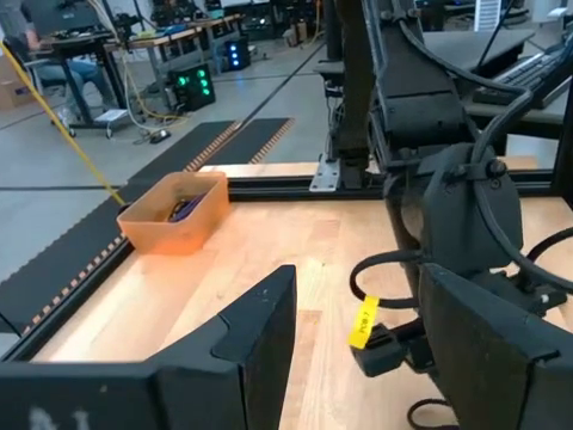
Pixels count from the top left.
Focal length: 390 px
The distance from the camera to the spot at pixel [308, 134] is 3.51 metres.
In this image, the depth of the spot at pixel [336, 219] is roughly 0.67 metres.
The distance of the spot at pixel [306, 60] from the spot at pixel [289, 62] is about 0.26 metres.
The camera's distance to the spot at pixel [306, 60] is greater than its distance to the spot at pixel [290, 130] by 2.25 metres.
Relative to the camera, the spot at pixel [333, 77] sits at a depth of 1.11 metres.
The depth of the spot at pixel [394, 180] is 0.29 metres.
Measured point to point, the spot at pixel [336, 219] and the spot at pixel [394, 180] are 0.38 metres apart.
